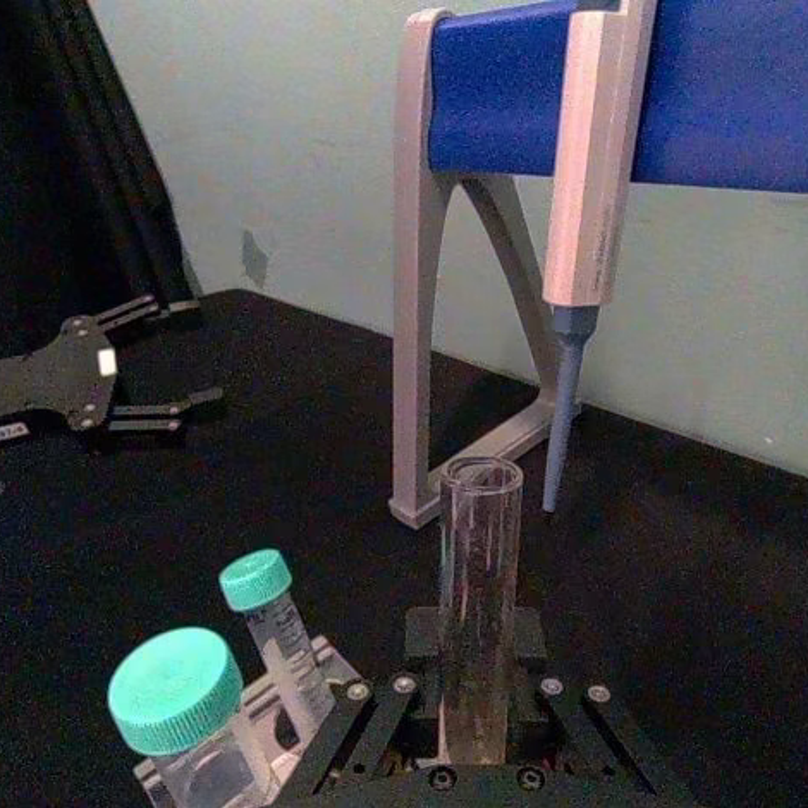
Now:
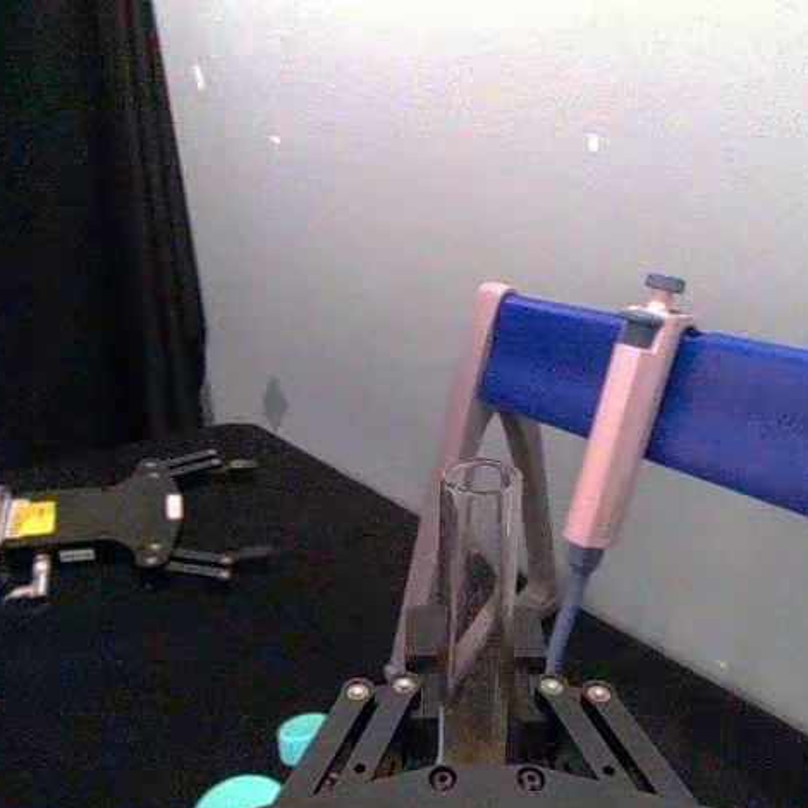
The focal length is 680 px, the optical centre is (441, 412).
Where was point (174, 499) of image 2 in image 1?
[106, 355]
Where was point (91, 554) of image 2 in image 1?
[24, 428]
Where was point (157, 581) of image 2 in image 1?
[103, 445]
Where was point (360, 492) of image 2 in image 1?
[355, 333]
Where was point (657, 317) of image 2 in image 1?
out of view
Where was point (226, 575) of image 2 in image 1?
[175, 425]
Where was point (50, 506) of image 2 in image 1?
out of view
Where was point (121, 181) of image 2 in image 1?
[26, 35]
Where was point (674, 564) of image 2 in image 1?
[700, 336]
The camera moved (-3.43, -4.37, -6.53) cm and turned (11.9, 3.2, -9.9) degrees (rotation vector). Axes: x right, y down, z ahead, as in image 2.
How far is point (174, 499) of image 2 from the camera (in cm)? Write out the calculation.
Same point in image 1: (106, 355)
Lens distortion: small
With the camera's turn undone = (106, 355) rotated by (-11.9, -3.2, 9.9) degrees = (62, 435)
Shift in x = 62 - 174 = -112 px
Pixels from centre = 62 - 441 = -379 px
Depth = (focal length · move right - pixels from centre · move ahead) / shift = (680 · (-3.43) - (-379) · (-6.53)) / (-112) = (-2332.4 - 2474.87) / (-112) = -4807.27 / (-112) = 42.9 cm
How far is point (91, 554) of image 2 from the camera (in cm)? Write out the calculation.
Same point in image 1: (24, 428)
Lens distortion: small
With the camera's turn undone = (24, 428) rotated by (-11.9, -3.2, 9.9) degrees = (-46, 494)
Shift in x = -46 - 91 = -137 px
Pixels from centre = -46 - 441 = -487 px
Depth = (focal length · move right - pixels from centre · move ahead) / shift = (680 · (-3.43) - (-487) · (-6.53)) / (-137) = (-2332.4 - 3180.11) / (-137) = -5512.51 / (-137) = 40.2 cm
